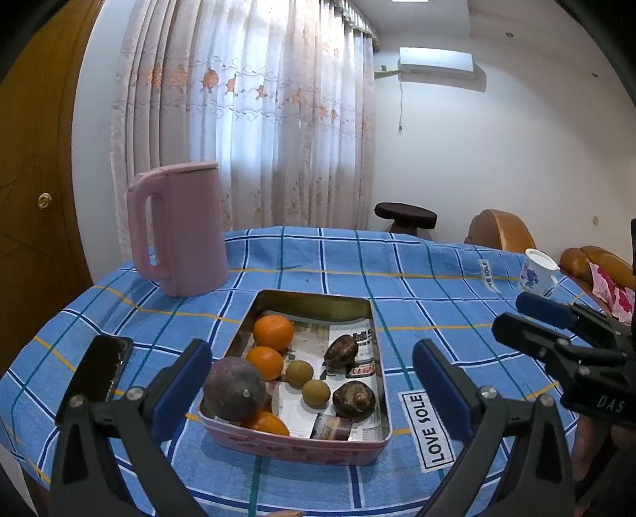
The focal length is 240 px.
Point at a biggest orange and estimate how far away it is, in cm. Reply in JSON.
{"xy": [272, 331], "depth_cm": 26.3}
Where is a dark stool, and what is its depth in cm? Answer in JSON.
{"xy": [409, 218], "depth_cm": 197.5}
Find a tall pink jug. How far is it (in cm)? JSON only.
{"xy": [190, 259], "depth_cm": 35.3}
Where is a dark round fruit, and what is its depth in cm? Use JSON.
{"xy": [354, 399], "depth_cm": 19.2}
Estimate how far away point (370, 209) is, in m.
2.578
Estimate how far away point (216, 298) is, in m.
0.366
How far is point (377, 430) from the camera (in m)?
0.174
